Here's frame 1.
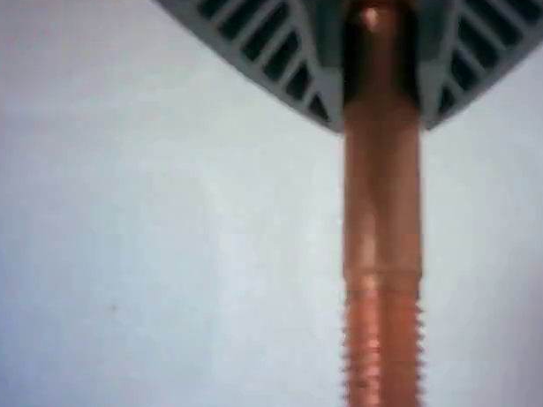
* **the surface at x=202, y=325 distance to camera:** 0.220 m
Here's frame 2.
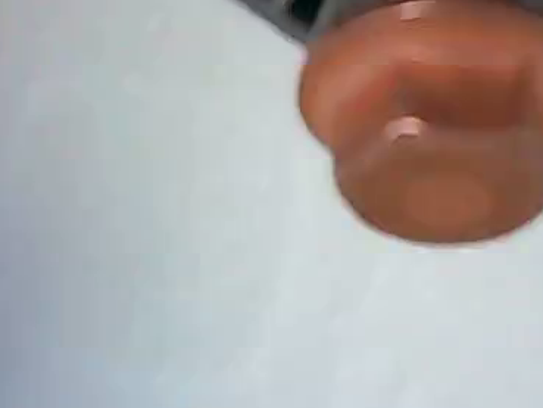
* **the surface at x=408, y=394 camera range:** 0.241 m
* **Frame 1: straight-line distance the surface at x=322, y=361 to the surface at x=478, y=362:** 0.092 m
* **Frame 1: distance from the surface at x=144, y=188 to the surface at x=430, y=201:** 0.127 m
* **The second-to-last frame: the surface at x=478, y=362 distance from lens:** 0.239 m
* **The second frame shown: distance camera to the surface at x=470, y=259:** 0.247 m
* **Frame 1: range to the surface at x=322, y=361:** 0.236 m
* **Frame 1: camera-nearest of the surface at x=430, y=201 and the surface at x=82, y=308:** The surface at x=430, y=201
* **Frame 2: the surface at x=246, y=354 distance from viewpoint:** 0.243 m
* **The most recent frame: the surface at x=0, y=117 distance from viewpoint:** 0.251 m
